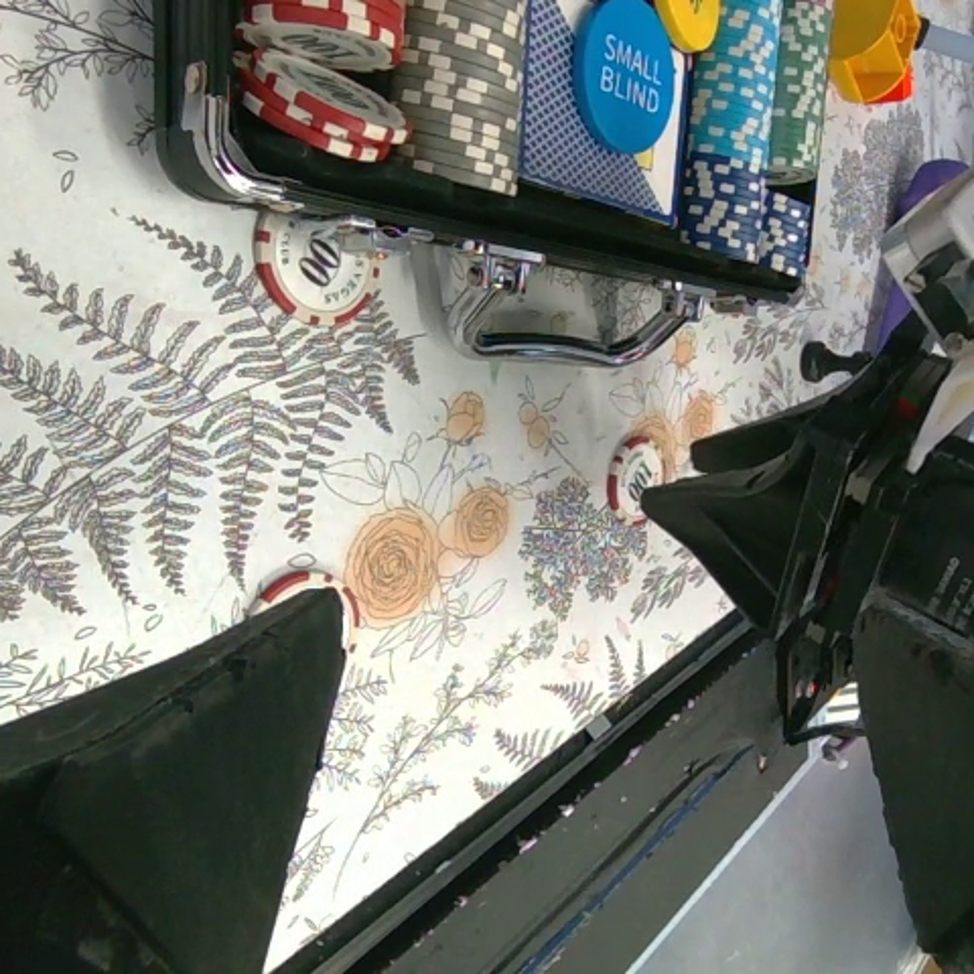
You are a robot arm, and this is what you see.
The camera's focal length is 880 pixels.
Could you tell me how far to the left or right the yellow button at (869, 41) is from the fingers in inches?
right by 5.5
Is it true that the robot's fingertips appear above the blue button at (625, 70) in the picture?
no
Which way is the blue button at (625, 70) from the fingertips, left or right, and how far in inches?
right by 0.4
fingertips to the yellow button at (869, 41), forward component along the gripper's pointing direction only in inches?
15.1
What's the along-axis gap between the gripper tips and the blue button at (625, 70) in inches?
8.7
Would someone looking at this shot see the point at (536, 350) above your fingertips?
yes
